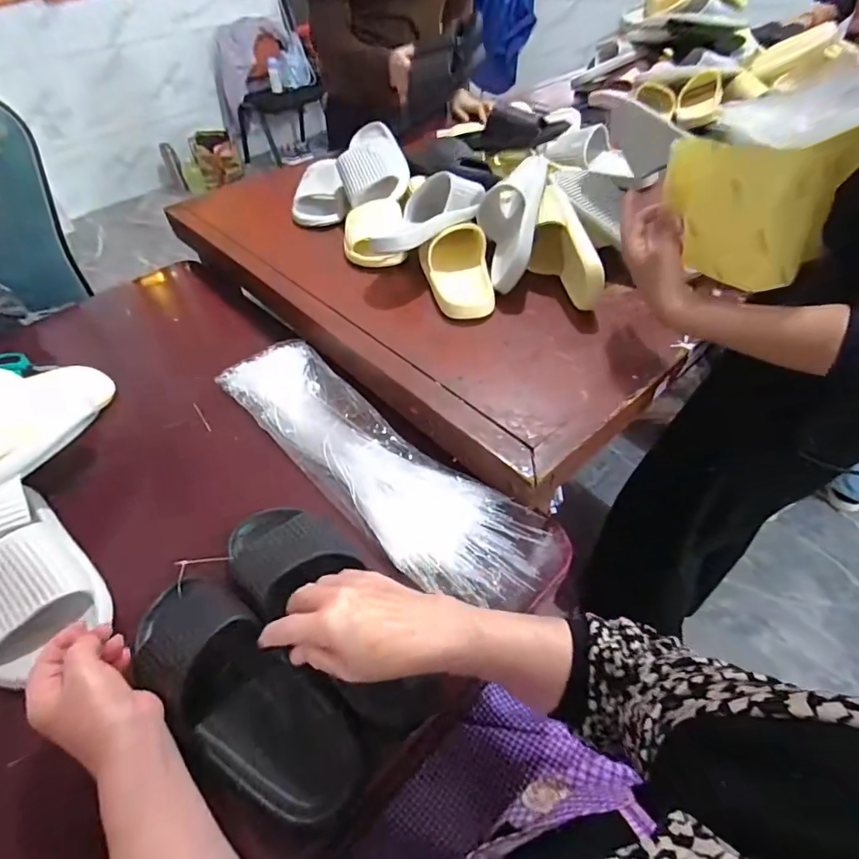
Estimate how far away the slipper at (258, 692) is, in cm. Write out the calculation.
Edge pixels: (143, 617), (342, 813)
Actual size across the line of sight ~ 24.2 cm
Apparent size = sqrt((342 - 143)**2 + (813 - 617)**2) = 279 px
Focal length ~ 470 px
Distance from the camera = focal length * actual size / apparent size = 470 * 24.2 / 279 = 40.8 cm
